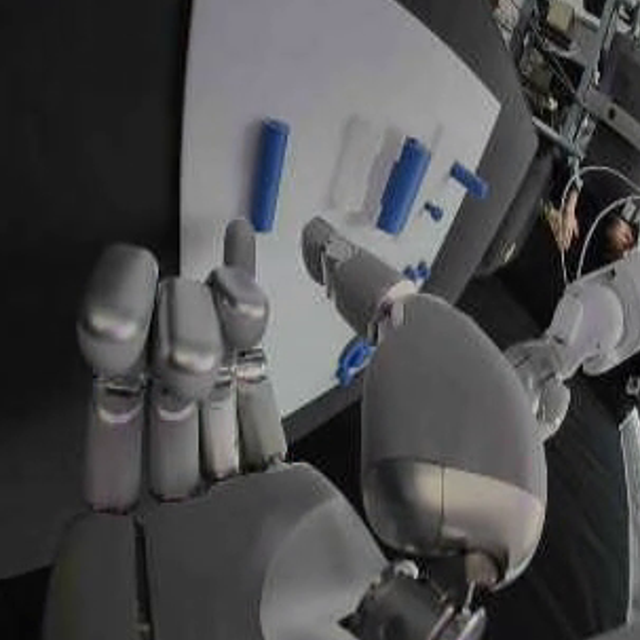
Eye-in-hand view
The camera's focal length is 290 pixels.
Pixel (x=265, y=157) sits 13.1 cm from the camera.
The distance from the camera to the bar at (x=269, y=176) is 13.6 cm.
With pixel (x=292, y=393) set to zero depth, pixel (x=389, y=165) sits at -14.1 cm.
